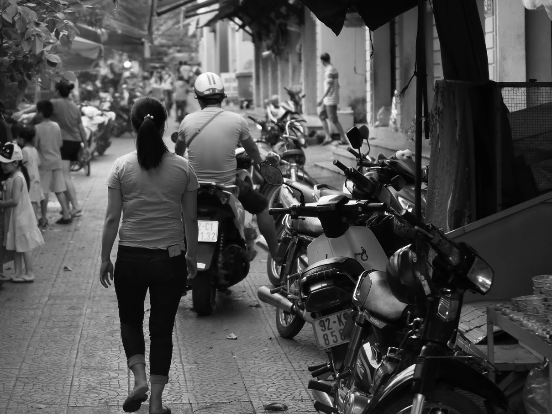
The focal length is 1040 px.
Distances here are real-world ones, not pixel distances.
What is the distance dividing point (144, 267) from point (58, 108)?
10040mm

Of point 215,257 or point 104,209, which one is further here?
point 104,209

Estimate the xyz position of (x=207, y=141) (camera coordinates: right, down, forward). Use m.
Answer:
(-0.60, -0.57, 9.06)

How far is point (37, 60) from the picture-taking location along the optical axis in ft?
37.1

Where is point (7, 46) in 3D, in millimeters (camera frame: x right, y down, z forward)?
(-2840, -1696, 10805)

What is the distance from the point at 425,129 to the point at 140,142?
3016 millimetres

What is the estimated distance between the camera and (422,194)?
7.89 m

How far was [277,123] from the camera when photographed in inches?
694

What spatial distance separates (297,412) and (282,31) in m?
29.0

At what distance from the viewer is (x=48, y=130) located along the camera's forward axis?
1425cm

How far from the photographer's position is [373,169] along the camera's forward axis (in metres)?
7.60

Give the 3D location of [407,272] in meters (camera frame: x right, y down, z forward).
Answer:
(0.60, 0.30, 4.88)

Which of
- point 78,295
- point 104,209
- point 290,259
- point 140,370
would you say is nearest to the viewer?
point 140,370

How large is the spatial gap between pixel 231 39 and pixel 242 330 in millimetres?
63575

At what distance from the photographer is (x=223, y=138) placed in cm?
905

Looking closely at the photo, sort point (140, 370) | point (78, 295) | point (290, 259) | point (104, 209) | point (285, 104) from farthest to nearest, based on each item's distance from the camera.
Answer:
point (285, 104)
point (104, 209)
point (78, 295)
point (290, 259)
point (140, 370)

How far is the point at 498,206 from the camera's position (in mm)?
6575

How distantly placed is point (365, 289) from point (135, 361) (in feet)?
5.90

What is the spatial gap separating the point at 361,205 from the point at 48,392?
2.62 metres

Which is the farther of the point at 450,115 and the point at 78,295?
the point at 78,295

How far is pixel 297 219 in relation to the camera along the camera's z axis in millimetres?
8424

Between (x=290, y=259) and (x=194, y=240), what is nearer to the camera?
(x=194, y=240)

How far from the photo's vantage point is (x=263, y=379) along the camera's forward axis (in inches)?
284
